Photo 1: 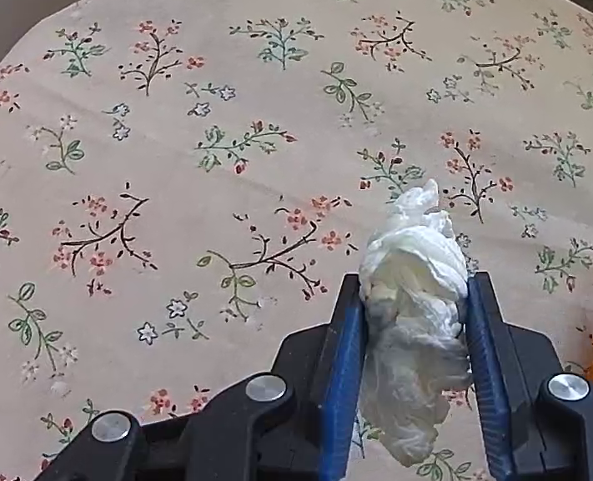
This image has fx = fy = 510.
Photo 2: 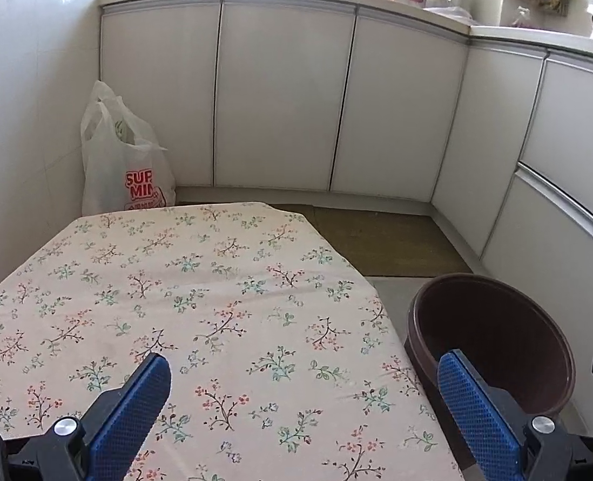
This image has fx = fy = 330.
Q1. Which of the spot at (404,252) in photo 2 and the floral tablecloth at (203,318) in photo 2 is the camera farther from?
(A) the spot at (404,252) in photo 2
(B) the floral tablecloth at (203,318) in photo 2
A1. A

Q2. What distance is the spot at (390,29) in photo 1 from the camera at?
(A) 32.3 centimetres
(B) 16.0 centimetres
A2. A

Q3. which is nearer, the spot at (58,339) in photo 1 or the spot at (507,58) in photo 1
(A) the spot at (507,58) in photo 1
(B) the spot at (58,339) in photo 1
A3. B

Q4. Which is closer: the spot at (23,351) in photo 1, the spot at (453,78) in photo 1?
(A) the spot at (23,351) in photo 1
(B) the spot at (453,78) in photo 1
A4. A

